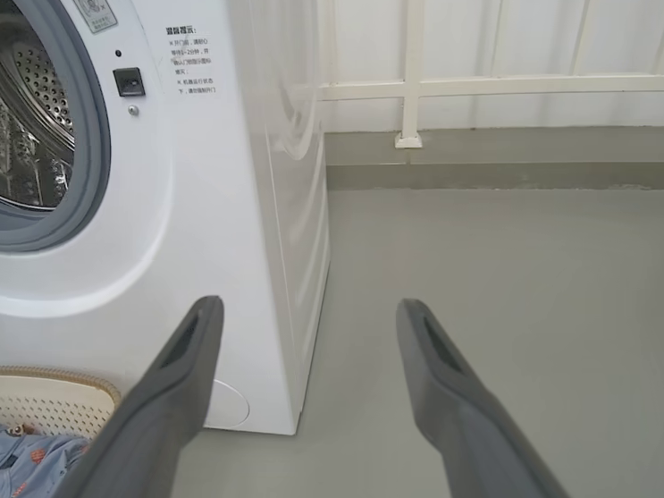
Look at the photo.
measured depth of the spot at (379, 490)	53 centimeters
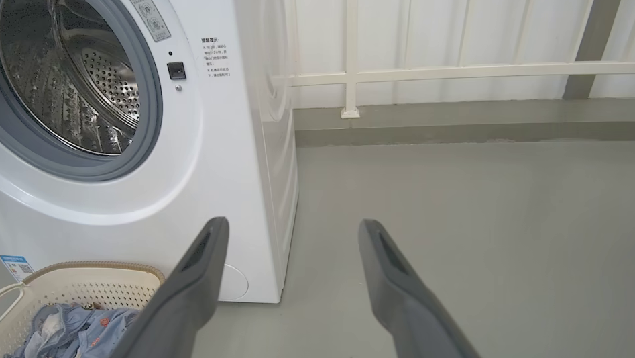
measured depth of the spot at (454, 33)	124 centimeters
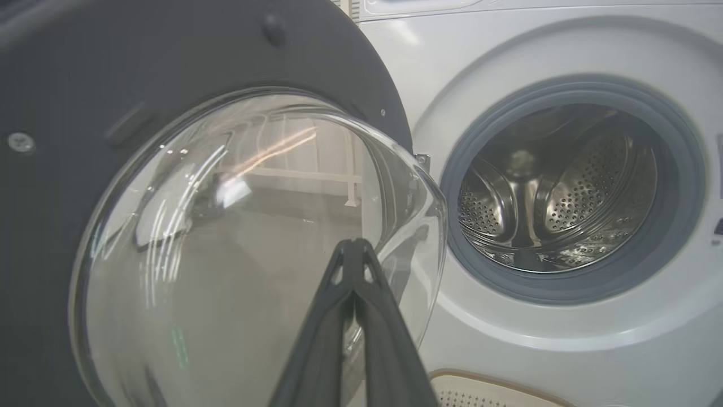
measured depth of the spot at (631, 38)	29 centimeters
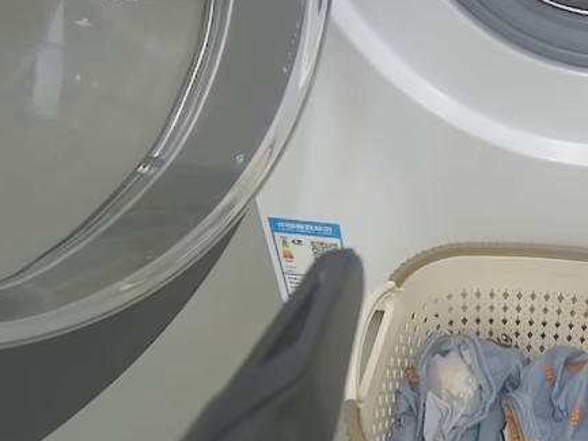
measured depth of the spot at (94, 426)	67 centimeters
